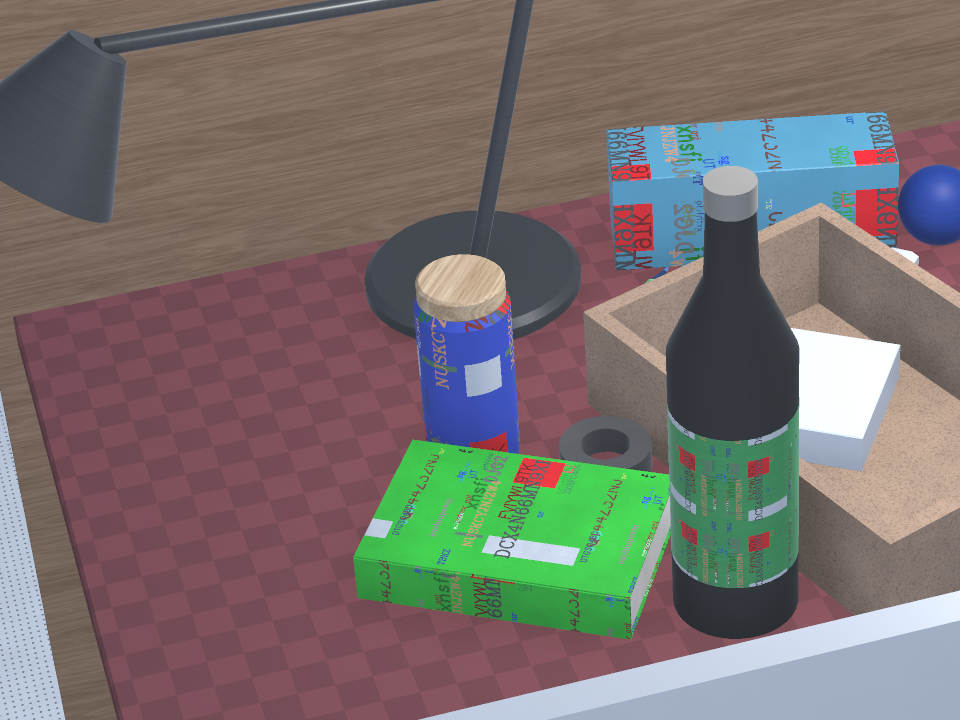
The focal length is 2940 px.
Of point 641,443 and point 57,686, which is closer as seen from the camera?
point 641,443

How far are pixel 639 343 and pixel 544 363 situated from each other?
0.425 ft

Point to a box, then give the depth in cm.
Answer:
(782,163), 203.1 cm

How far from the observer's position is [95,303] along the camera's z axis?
2.078 m

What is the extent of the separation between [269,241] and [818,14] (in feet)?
1.626

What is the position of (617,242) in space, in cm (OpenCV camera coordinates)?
(9.6, -8.2, 205.6)

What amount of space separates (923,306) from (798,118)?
0.721 feet

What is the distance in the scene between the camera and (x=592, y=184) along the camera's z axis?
2.489m

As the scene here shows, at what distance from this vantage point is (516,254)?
206.3cm

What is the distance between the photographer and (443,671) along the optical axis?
1.746m

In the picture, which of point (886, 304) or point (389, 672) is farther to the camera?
point (886, 304)

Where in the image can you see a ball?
[932,205]

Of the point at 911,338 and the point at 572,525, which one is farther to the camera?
the point at 911,338

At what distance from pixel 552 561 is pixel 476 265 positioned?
199 mm

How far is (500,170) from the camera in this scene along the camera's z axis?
79.43 inches

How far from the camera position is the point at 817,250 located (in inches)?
78.47

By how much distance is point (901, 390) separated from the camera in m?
1.935

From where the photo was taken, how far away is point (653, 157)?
204.7cm

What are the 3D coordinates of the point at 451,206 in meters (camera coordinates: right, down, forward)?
(-0.024, -0.129, 2.462)
